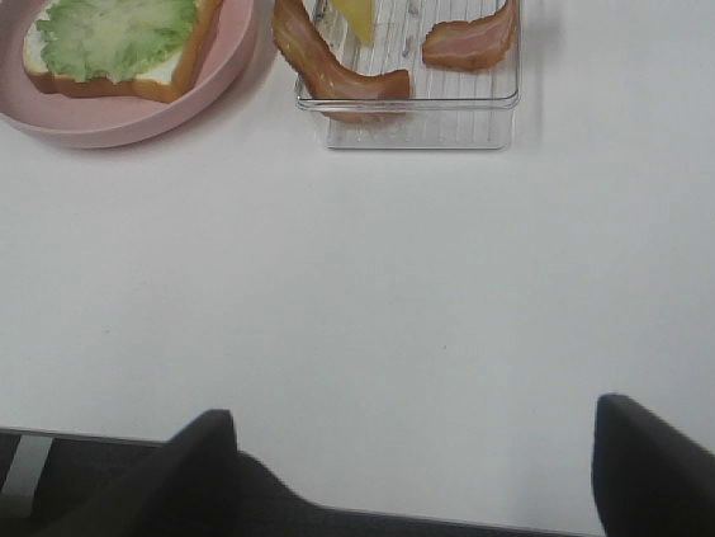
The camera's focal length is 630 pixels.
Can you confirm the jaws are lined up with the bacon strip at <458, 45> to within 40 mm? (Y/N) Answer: N
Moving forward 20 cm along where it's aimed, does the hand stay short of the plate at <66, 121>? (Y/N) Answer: Y
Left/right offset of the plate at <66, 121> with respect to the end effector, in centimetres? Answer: For the plate at <66, 121>: 22.7 cm left.
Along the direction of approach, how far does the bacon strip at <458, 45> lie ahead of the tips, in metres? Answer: 0.351 m.
